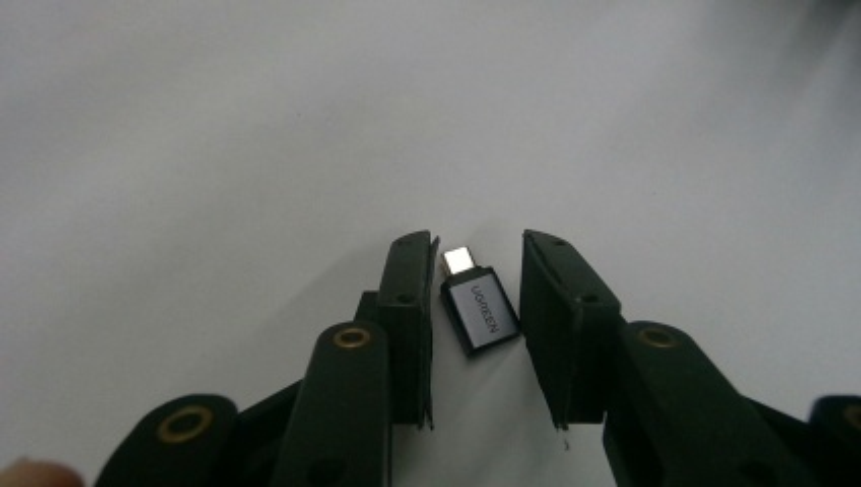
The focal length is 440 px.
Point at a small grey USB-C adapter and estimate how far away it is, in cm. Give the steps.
Position in the image: (476, 303)
Endpoints: (454, 250), (494, 344)
Size in pixels = sqrt((494 - 454)^2 + (344 - 250)^2) = 102 px
Real size ≈ 2.7 cm
Depth = focal length * real size / size in pixels = 440 * 2.7 / 102 = 11.6 cm
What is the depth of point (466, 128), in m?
0.141
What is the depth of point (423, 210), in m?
0.125
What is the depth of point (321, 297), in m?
0.111
